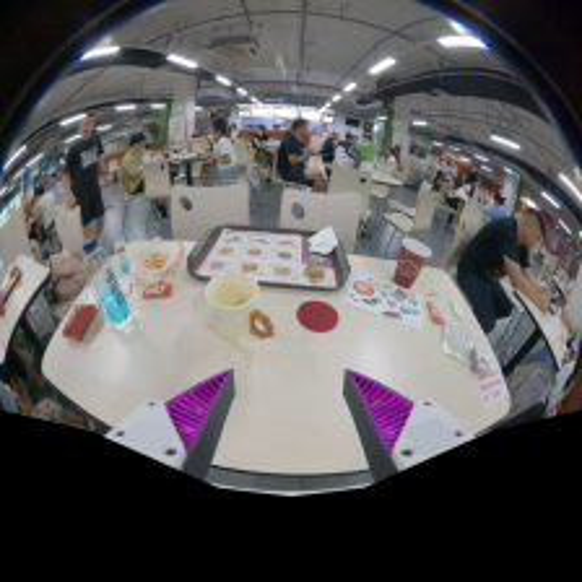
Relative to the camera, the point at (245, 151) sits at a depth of 2.651 m.
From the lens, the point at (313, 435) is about 0.289 m away.
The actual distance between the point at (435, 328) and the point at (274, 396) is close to 0.421 m.
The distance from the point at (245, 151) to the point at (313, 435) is 3.235 m.
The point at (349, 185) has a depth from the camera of 1.642 m.
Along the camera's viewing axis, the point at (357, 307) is 0.513 m out.
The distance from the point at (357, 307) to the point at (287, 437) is 0.331 m.
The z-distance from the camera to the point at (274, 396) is 0.335 m.
